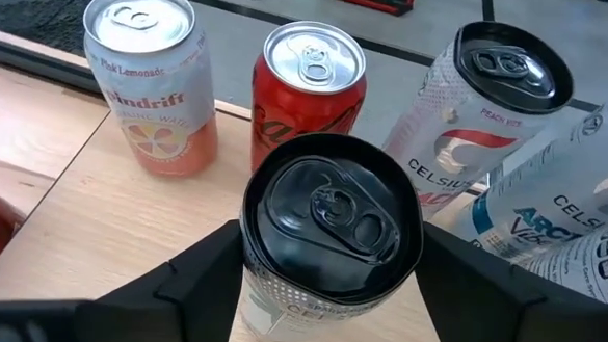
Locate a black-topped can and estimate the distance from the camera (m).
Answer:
[331,224], 0.091 m

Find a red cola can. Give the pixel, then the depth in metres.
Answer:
(310,83), 0.169 metres

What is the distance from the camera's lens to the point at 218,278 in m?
0.08

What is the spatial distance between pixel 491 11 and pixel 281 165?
8.025 feet

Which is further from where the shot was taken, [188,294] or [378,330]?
[378,330]

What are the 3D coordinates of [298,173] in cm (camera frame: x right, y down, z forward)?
(-0.2, 0.1, 9.9)

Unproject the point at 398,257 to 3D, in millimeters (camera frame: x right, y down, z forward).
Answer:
(26, 23, 91)

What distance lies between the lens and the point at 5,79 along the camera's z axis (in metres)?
0.34

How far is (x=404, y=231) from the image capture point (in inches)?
3.76

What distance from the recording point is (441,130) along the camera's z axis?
0.16 m

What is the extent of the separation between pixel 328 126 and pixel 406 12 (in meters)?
2.01

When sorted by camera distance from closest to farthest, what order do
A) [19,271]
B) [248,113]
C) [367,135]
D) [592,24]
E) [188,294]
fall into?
[188,294]
[19,271]
[248,113]
[367,135]
[592,24]

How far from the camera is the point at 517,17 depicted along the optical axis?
2057 mm

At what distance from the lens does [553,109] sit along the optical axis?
13.7 cm

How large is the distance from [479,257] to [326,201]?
40 millimetres

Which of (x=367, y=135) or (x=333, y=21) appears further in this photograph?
(x=333, y=21)

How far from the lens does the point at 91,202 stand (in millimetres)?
246

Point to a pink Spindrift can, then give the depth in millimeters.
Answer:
(148, 83), 174 millimeters

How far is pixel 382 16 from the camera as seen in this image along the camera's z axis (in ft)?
6.12
